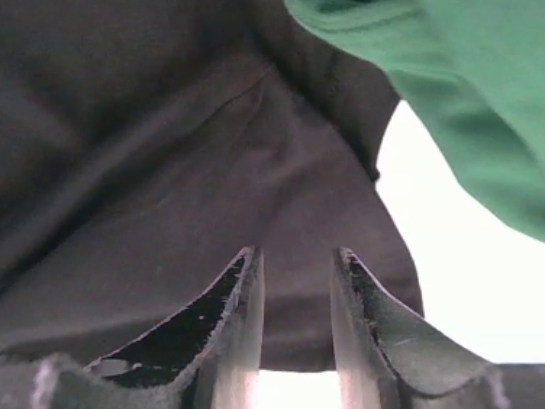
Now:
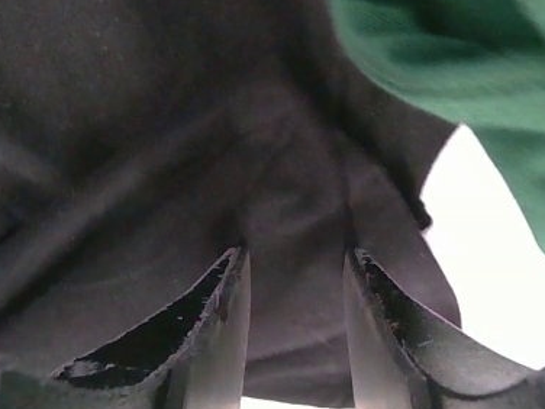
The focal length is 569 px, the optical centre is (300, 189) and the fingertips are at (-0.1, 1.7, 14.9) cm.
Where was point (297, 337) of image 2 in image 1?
[275, 282]
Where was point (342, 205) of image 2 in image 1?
[306, 158]
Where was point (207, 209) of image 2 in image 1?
[200, 162]
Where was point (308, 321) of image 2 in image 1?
[283, 264]
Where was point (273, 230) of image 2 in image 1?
[252, 180]
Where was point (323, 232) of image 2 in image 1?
[293, 183]
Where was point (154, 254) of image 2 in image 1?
[159, 197]
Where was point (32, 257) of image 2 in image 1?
[62, 205]
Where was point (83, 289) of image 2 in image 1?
[103, 228]
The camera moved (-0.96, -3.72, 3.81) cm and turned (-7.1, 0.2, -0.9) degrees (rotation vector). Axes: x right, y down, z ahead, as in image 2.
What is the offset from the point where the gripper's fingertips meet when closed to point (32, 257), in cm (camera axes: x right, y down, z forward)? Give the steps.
Match in image 1: (62, 205)
Lens distortion: small
With the camera's turn undone = (62, 205) rotated by (7.1, -0.2, 0.9) degrees = (59, 131)
Shift in y = 131 - 257 = -126 px
Pixels from centre = 131 - 189 = -58 px
Depth = (focal length * move down - pixels from centre * move ahead) / shift = (569 * (-3.72) - (-58) * 3.81) / (-126) = (-2116.68 - (-220.98)) / (-126) = -1895.7 / (-126) = 15.0 cm
Right of the camera = (x - centre x) * depth / focal length = (32 - 300) * 15.0 / 569 = -7.1 cm
Down from the camera = (y - centre y) * depth / focal length = (257 - 189) * 15.0 / 569 = 1.8 cm
Offset = (right, down, depth) - fingertips = (-7.1, 1.8, 15.0) - (-0.1, 1.7, 14.9) = (-7.0, 0.1, 0.1) cm
Is that point where the fingertips would close? no
